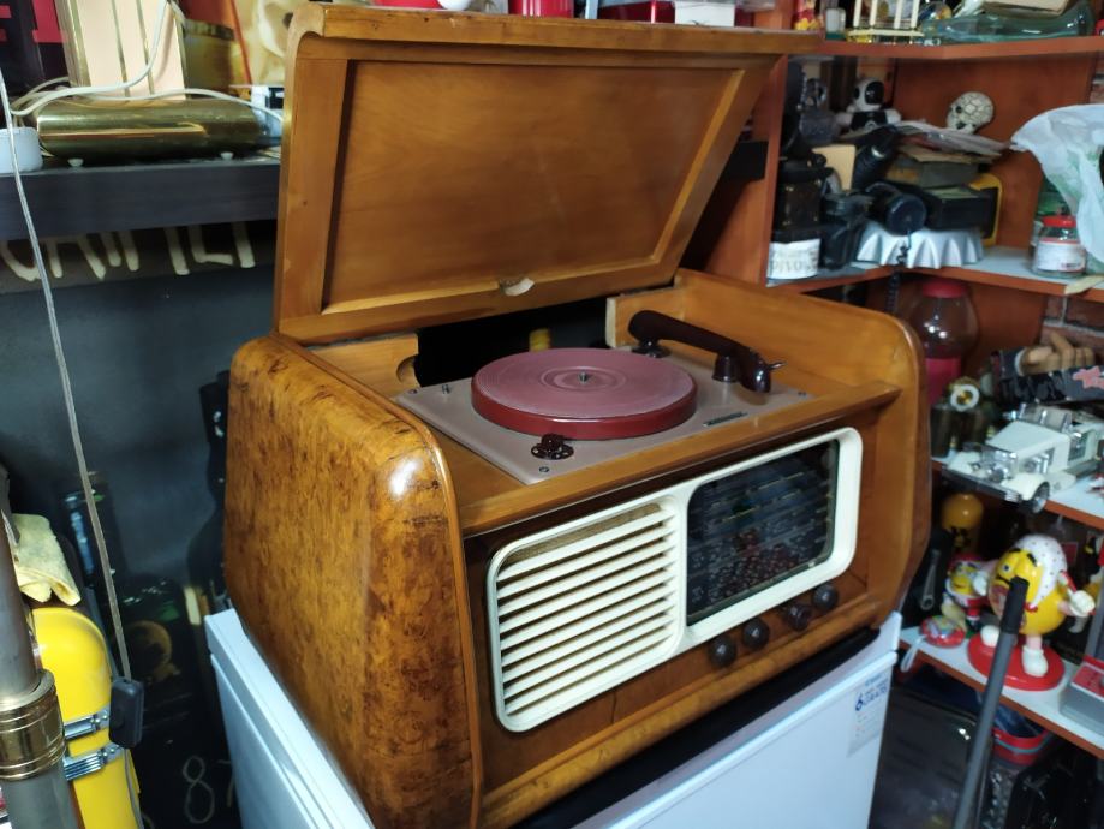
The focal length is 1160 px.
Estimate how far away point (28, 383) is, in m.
1.225
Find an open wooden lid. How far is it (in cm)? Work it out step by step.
Pixel: (496, 162)
Edges: (280, 210), (813, 42)
Span in the image = √((813 − 280)² + (210 − 42)²) = 559 px
True span ≈ 56.0 cm
Depth = focal length × true span / span in the image = 1160 × 56.0 / 559 = 116.2 cm
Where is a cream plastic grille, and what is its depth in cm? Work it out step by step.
Pixel: (582, 610)
Edges: (497, 711), (675, 510)
Span in the image = √((675 − 497)² + (711 − 510)²) = 268 px
True span ≈ 24.3 cm
Depth = focal length × true span / span in the image = 1160 × 24.3 / 268 = 105.2 cm
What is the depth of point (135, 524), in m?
1.332
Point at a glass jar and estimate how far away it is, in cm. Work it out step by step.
Pixel: (943, 330)
Edges: (934, 403), (944, 279)
Span in the image = √((944 − 934)² + (403 − 279)²) = 124 px
True span ≈ 20.5 cm
Depth = focal length × true span / span in the image = 1160 × 20.5 / 124 = 191.8 cm
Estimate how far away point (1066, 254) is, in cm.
161.0
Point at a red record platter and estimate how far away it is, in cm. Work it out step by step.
Pixel: (584, 392)
Edges: (471, 389), (694, 397)
Span in the image = √((694 − 471)² + (397 − 389)²) = 223 px
True span ≈ 22.2 cm
Depth = focal length × true span / span in the image = 1160 × 22.2 / 223 = 115.5 cm
